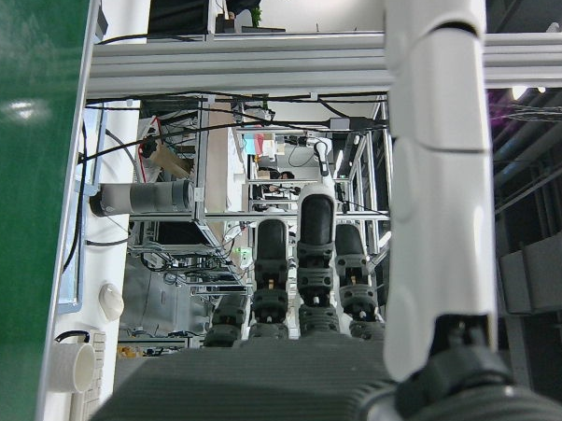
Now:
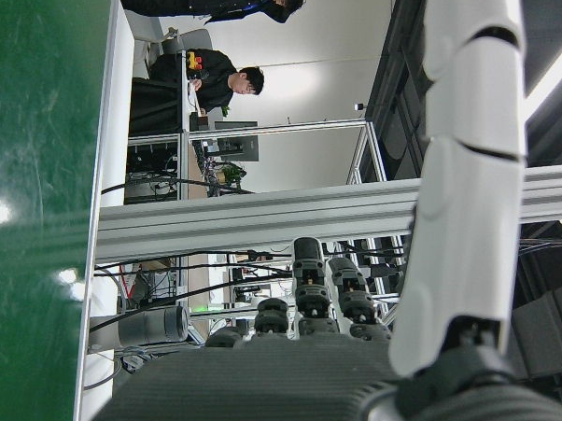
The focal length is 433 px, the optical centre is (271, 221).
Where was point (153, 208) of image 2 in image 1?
[153, 48]
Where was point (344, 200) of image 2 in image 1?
[331, 50]
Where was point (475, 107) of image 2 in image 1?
moved
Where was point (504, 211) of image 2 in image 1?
moved
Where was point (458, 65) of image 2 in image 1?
moved
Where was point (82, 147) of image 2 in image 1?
out of view
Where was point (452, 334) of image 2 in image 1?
on the gripper
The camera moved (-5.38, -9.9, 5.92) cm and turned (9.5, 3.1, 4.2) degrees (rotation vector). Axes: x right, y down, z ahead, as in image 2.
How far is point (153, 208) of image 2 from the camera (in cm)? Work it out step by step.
Match in image 1: (153, 48)
Lens distortion: small
Without the rotation = (153, 48) rotated by (-9.5, -3.1, -4.2) degrees = (124, 134)
Parallax in y = 134 - 208 = -74 px
Pixels from centre = 134 - 221 = -87 px
Depth = (focal length × move down - pixels from centre × move ahead) / parallax = (433 × (-9.9) - (-87) × 5.92) / (-74) = (-4286.7 - (-515.04)) / (-74) = -3771.66 / (-74) = 51.0 cm
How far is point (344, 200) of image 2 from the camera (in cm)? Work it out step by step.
Match in image 1: (331, 50)
Lens distortion: small
Without the rotation = (331, 50) rotated by (-9.5, -3.1, -4.2) degrees = (295, 126)
Parallax in y = 126 - 200 = -74 px
Pixels from centre = 126 - 221 = -95 px
Depth = (focal length × move down - pixels from centre × move ahead) / parallax = (433 × (-9.9) - (-95) × 5.92) / (-74) = (-4286.7 - (-562.4)) / (-74) = -3724.3 / (-74) = 50.3 cm
